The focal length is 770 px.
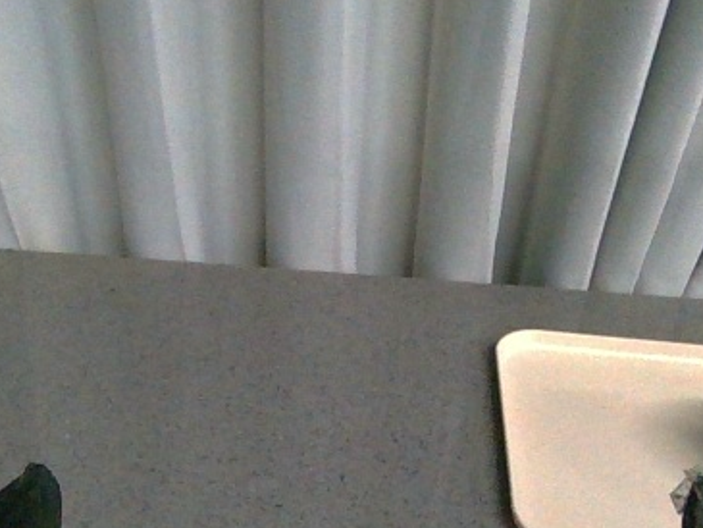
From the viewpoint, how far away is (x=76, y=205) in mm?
710

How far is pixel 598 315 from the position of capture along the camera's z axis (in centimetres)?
65.9

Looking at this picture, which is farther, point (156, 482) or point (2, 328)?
point (2, 328)

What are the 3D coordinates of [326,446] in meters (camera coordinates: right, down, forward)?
(-0.016, 0.115, 0.480)

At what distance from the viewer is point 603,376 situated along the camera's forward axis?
568 mm

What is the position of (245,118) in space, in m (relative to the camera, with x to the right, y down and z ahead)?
(-0.090, -0.122, 0.660)

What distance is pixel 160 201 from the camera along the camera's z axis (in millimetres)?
672

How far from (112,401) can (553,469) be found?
0.956 ft

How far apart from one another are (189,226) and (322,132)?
15.5cm

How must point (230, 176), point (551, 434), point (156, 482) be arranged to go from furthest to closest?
point (230, 176)
point (551, 434)
point (156, 482)

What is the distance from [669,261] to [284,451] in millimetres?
397

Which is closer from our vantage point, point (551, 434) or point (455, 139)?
point (551, 434)

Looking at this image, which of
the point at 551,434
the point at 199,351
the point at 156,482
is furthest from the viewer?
the point at 199,351

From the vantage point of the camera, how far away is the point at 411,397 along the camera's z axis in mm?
532

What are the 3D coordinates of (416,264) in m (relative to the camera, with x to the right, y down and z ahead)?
(0.059, 0.002, 0.714)

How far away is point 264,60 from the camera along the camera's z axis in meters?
0.62

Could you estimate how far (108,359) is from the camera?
56.0 cm

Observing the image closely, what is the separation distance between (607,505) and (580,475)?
0.092ft

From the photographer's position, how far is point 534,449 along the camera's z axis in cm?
48.7

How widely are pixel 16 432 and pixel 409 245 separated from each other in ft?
1.24

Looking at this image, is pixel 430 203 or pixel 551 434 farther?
pixel 430 203

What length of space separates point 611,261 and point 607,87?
6.20 inches

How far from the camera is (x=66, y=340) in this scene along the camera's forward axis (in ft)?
1.91
